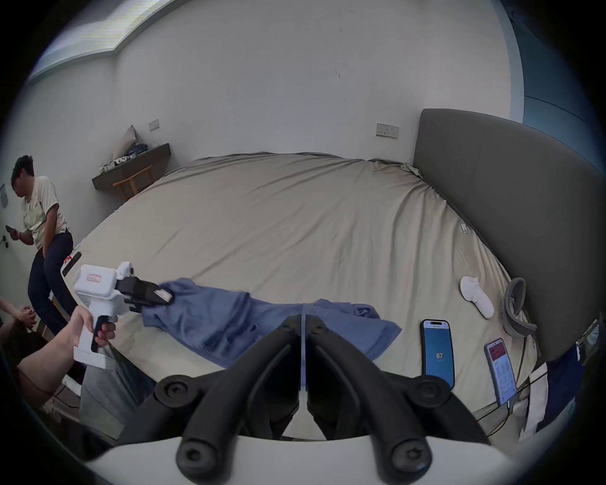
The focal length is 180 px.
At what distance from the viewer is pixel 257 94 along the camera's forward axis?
3.367ft

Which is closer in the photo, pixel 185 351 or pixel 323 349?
pixel 323 349

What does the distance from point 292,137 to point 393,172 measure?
0.792 m

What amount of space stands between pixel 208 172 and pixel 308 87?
92.6cm

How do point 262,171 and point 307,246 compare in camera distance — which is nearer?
point 307,246

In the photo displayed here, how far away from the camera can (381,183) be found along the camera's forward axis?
2.800 ft

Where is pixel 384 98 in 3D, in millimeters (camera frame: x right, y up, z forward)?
(584, 1037, 927)

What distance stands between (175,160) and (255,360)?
2.101m

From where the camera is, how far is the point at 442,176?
0.770m

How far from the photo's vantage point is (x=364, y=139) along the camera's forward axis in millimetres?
1164

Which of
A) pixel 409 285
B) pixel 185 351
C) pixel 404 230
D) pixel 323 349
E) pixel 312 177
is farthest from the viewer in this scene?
pixel 312 177

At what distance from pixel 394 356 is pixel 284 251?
1.128ft

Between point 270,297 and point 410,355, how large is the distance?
0.979 feet

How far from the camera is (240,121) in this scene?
3.868 feet

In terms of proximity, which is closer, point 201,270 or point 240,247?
point 201,270

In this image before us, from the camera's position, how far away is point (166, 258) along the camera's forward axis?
427 millimetres

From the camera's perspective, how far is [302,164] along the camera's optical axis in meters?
1.059

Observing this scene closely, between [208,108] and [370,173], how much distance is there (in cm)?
140.4

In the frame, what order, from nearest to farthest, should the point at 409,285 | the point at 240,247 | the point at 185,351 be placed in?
1. the point at 185,351
2. the point at 409,285
3. the point at 240,247

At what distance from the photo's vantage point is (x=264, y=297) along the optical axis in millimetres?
350

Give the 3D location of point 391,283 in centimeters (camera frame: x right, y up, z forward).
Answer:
(20.4, -9.2, 37.4)

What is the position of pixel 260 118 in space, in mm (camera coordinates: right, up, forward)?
(-332, 965, 1160)

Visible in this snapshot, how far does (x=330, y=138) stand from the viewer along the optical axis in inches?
47.43
